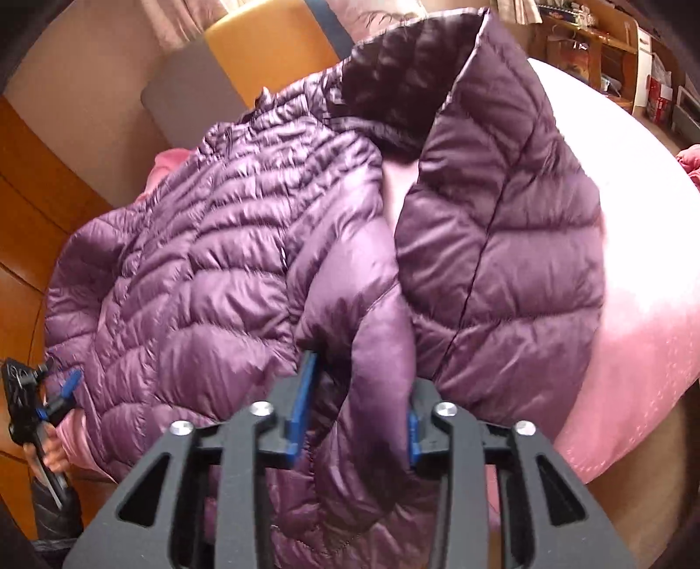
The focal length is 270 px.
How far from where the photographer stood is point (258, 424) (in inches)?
2.81

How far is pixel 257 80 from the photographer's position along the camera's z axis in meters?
0.734

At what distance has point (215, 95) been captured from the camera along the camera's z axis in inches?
28.89

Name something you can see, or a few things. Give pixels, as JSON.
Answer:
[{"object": "cluttered shelf", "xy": [590, 34]}, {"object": "pink sheet", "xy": [634, 218]}]

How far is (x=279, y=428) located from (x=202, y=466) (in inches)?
1.20

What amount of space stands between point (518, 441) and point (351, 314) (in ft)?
0.254

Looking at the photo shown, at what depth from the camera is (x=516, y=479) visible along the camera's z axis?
0.165 ft

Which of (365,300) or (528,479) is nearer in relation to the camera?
(528,479)

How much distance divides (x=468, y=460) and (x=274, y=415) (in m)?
0.059

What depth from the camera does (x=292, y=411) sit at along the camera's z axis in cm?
8.1

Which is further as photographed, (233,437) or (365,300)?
(365,300)

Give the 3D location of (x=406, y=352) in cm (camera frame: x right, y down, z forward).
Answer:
(2.1, 2.1, 9.5)

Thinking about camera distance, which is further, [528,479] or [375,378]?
[375,378]

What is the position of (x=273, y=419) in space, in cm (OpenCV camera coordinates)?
(-2.4, 3.9, 7.6)

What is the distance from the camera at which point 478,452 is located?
0.058 m

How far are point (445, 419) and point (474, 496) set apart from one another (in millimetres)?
30

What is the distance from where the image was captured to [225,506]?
0.041 meters

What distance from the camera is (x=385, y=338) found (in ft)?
0.319
